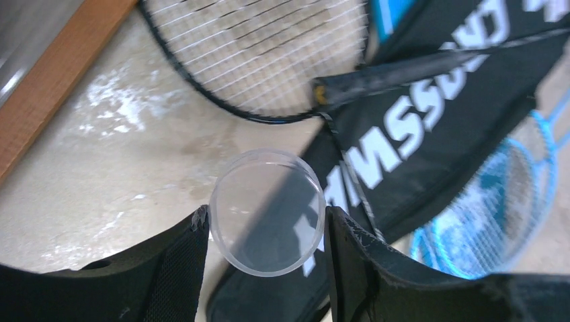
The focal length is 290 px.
distance from the spot at pixel (170, 225) to the spot at pixel (200, 302) (inches) = 2.9
the spot at pixel (35, 103) vs the spot at pixel (182, 299) closest = spot at pixel (182, 299)
the spot at pixel (204, 304) camera depth (inches) = 9.8
